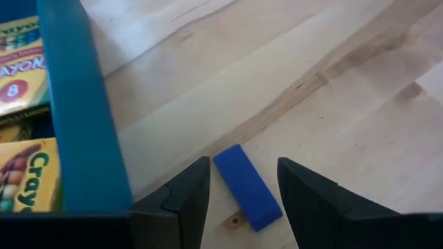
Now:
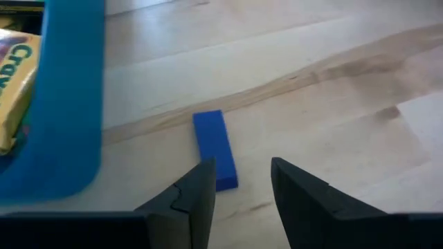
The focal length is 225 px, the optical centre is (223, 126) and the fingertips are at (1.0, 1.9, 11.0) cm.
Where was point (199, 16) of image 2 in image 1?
[189, 50]
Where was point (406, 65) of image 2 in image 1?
[410, 36]
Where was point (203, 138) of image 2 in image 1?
[231, 179]
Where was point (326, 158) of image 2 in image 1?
[359, 161]
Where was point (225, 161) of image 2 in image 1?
[261, 195]
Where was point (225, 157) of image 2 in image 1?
[260, 190]
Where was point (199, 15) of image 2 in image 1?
[188, 49]
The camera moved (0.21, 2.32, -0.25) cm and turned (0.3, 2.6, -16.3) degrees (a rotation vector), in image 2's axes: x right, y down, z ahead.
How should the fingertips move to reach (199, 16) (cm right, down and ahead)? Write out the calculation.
Same point in image 1: (189, 50)
Lens distortion: small
Without the rotation = (189, 50) rotated by (-0.3, -2.6, 16.3) degrees = (201, 43)
Parallax in y = 43 - 16 = 27 px
Pixels from centre = 43 - 126 = -83 px
Depth = (focal length * move down - pixels from centre * move ahead) / parallax = (225 * 2.32 - (-83) * (-0.25)) / 27 = (522 - 20.75) / 27 = 501.25 / 27 = 18.6 cm
Right of the camera = (x - centre x) * depth / focal length = (199 - 223) * 18.6 / 225 = -2.0 cm
Down from the camera = (y - centre y) * depth / focal length = (16 - 126) * 18.6 / 225 = -9.1 cm
Offset = (right, down, depth) - fingertips = (-2.0, -9.1, 18.6) - (1.0, 1.9, 11.0) = (-3.0, -11.0, 7.6) cm
Is that point where the fingertips would close? no
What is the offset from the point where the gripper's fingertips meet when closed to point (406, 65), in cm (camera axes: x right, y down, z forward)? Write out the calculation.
Same point in image 1: (410, 36)
Lens distortion: small
Without the rotation = (410, 36) rotated by (-0.3, -2.6, 16.3) degrees = (410, 93)
Parallax in y = 93 - 65 = 28 px
Pixels from centre = 93 - 126 = -33 px
Depth = (focal length * move down - pixels from centre * move ahead) / parallax = (225 * 2.32 - (-33) * (-0.25)) / 28 = (522 - 8.25) / 28 = 513.75 / 28 = 18.3 cm
Right of the camera ≈ 15.1 cm
Down from the camera ≈ -5.1 cm
Offset = (right, down, depth) - fingertips = (15.1, -5.1, 18.3) - (1.0, 1.9, 11.0) = (14.1, -7.0, 7.3) cm
Is that point where the fingertips would close? no
